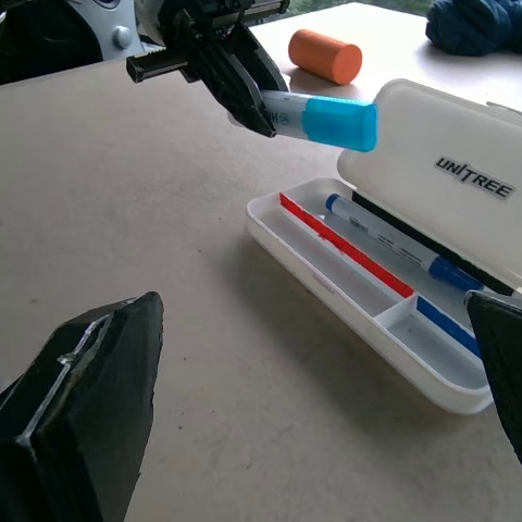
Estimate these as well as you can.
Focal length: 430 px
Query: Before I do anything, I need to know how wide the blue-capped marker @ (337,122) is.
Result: 2.6 centimetres
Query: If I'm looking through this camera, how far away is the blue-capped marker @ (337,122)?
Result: 24.8 centimetres
